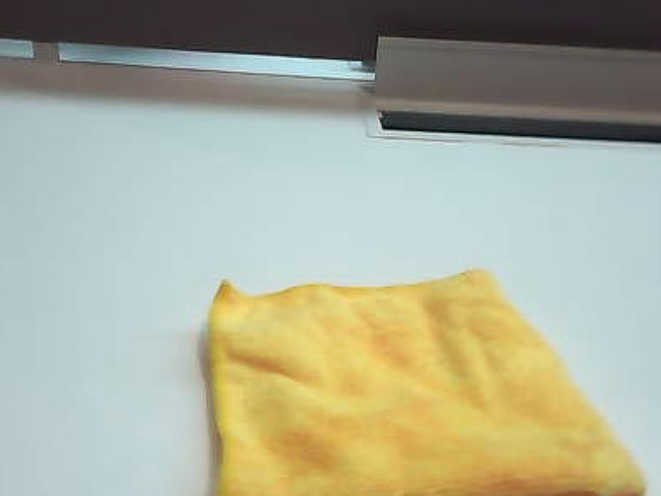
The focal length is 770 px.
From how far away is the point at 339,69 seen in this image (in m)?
0.801

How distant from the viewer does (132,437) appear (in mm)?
319

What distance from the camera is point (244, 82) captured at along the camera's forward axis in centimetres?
74.9

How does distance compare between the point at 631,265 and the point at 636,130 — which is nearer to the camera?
the point at 631,265

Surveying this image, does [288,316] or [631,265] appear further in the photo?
[631,265]

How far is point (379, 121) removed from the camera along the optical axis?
68.2cm

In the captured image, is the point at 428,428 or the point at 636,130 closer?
the point at 428,428

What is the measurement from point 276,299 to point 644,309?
8.33 inches

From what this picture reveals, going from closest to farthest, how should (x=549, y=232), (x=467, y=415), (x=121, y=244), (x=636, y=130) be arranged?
(x=467, y=415) → (x=121, y=244) → (x=549, y=232) → (x=636, y=130)

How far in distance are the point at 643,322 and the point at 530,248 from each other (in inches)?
3.55

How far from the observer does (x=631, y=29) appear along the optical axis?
75.9 cm

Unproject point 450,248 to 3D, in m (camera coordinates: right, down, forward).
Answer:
(0.075, 0.000, 0.488)

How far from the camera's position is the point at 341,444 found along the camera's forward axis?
29.4 centimetres

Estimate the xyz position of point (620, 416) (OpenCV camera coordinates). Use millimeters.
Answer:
(133, 78, 358)

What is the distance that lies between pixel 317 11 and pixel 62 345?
0.470 m

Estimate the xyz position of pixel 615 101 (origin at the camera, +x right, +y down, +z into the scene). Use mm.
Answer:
(276, -141, 765)

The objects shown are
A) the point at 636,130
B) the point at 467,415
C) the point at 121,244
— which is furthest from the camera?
the point at 636,130

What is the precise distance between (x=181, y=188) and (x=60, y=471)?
26.7 cm

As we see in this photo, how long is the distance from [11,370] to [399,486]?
18.8 cm

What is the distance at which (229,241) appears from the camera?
1.547 ft

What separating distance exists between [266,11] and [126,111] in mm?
174

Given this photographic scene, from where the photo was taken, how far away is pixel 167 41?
2.449 feet

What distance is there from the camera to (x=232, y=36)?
29.36 inches
